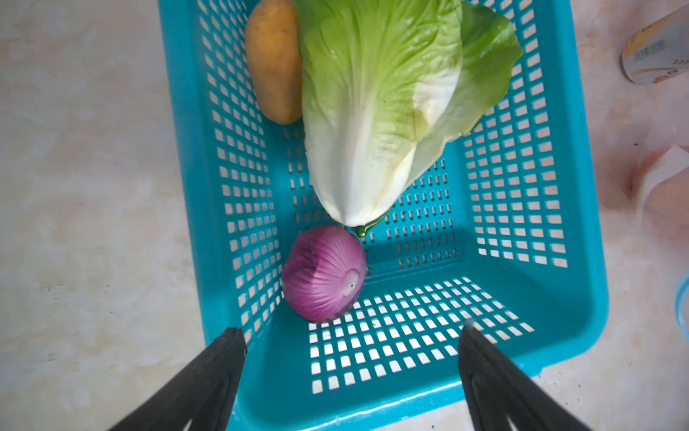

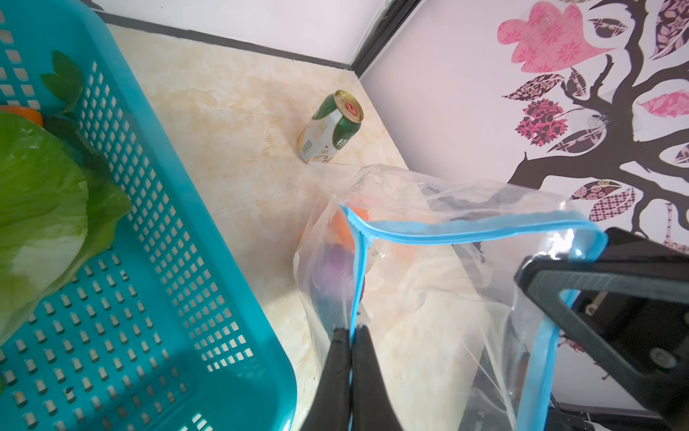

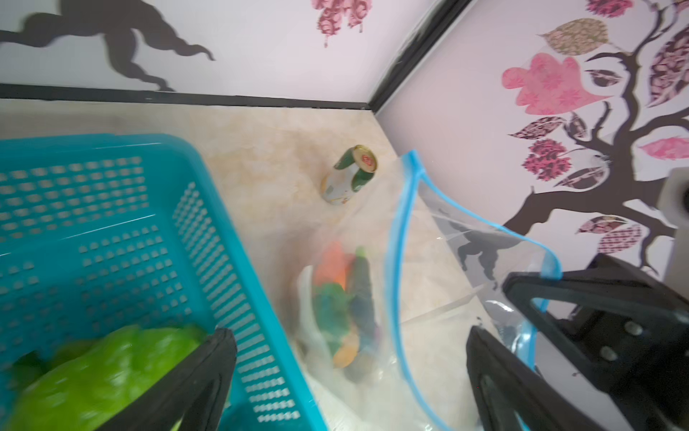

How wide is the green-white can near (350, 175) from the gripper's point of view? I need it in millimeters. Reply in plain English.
Edge to edge, the green-white can near (350, 175) spans 62 millimeters.
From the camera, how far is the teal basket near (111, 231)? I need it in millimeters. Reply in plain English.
Along the camera's viewing axis, the teal basket near (111, 231) is 277 millimeters out.
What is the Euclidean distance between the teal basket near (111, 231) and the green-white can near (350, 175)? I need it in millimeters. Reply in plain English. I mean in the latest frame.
A straight line from the teal basket near (111, 231) to the green-white can near (350, 175) would be 316 millimeters long.
